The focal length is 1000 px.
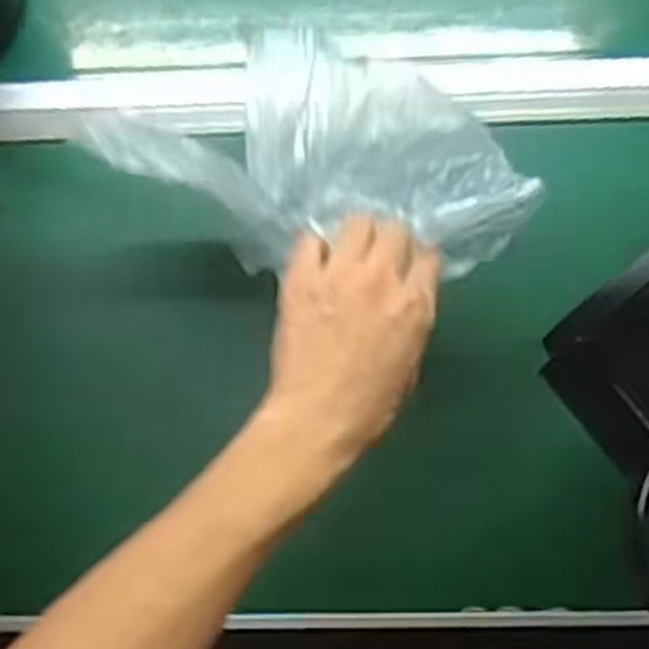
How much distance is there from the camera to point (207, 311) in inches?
28.00

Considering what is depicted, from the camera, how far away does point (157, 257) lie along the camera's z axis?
0.697 metres

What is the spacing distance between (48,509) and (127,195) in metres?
0.235

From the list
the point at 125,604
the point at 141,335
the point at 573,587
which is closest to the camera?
the point at 125,604

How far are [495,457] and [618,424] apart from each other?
0.198 m

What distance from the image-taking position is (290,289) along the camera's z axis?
0.521 m

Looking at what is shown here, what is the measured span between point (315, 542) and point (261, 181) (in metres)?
0.255

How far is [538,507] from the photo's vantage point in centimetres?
66.0

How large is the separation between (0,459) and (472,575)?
0.340 m

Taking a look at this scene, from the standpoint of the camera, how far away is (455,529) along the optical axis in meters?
0.669

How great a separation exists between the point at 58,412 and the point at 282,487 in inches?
12.30

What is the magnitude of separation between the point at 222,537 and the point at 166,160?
0.832ft

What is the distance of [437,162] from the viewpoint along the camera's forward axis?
1.835 feet

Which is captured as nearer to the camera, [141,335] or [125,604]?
[125,604]

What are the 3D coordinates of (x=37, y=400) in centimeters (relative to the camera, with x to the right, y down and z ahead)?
(-20.3, 5.4, 70.7)

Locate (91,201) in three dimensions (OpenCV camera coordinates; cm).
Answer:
(-15.9, -8.4, 68.7)

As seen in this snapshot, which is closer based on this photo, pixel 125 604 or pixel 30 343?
pixel 125 604

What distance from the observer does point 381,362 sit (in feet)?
1.629

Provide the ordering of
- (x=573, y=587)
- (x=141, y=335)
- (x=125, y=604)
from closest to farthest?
(x=125, y=604) → (x=573, y=587) → (x=141, y=335)

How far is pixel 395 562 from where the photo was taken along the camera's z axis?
0.672 metres

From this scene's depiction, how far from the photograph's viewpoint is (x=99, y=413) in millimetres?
717

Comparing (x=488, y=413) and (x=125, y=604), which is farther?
(x=488, y=413)

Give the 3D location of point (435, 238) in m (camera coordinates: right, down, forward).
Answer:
(0.061, -0.047, 0.550)
